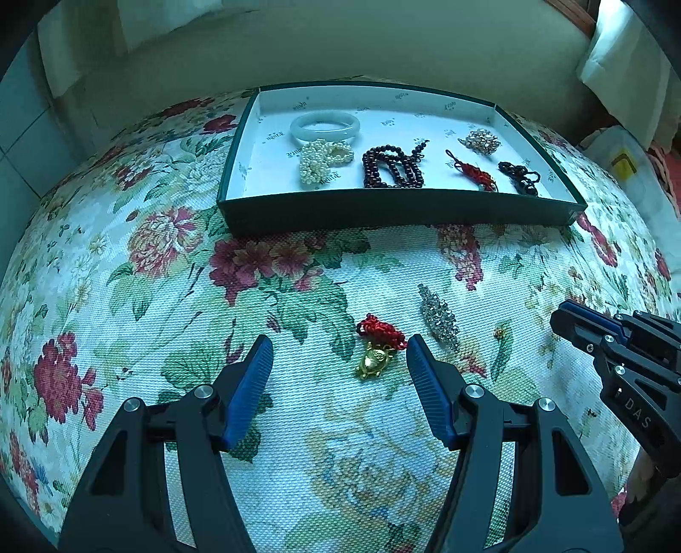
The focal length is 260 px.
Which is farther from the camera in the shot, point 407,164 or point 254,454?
point 407,164

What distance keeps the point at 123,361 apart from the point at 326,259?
0.497 feet

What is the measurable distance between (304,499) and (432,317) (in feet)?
0.395

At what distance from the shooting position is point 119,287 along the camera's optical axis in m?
0.143

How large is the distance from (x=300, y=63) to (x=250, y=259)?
1.470 ft

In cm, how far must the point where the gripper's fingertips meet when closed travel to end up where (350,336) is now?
1.0

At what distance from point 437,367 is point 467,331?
0.221ft

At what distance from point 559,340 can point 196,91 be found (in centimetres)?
63.2

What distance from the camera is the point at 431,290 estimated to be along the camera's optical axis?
0.506 ft

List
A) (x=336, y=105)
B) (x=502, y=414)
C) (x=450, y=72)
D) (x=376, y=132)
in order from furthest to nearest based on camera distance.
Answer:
(x=450, y=72), (x=336, y=105), (x=376, y=132), (x=502, y=414)

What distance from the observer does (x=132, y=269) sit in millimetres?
151

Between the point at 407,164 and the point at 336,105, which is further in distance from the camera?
the point at 336,105

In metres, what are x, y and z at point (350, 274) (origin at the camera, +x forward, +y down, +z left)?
(0.157, 0.000, -0.006)

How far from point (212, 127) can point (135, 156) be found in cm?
11.2

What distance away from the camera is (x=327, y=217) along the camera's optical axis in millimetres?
161

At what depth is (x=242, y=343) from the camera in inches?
5.20

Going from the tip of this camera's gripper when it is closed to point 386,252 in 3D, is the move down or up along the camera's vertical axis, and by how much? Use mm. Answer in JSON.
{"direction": "up", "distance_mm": 49}

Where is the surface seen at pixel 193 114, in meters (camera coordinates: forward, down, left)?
(0.319, -0.261, 0.240)

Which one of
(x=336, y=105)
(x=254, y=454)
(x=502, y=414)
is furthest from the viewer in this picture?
(x=336, y=105)

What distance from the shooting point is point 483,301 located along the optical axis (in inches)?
5.96

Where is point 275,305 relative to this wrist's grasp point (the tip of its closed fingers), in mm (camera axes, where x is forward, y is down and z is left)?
(14, -17, 36)

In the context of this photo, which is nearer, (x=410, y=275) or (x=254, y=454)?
(x=254, y=454)

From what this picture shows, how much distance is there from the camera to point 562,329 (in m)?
0.122

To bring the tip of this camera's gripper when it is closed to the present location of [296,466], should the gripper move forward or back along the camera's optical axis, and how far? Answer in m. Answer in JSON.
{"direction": "back", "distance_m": 0.029}

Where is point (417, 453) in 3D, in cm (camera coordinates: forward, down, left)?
(10.6, 9.0, -3.9)

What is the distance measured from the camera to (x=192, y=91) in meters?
0.356

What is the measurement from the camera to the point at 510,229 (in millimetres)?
187
